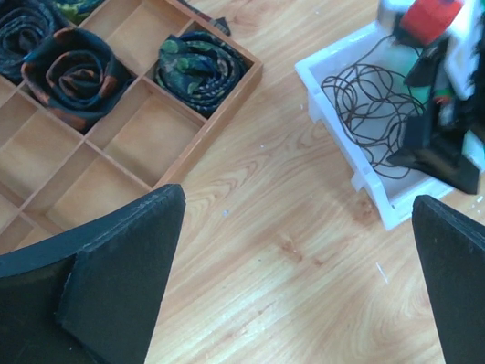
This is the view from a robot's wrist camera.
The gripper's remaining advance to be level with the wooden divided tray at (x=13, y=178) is 5.8 inches.
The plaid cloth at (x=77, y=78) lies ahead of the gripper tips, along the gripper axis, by 8.8 inches.
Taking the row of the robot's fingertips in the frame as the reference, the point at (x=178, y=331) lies below it.
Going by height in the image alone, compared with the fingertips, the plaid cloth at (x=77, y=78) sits higher.
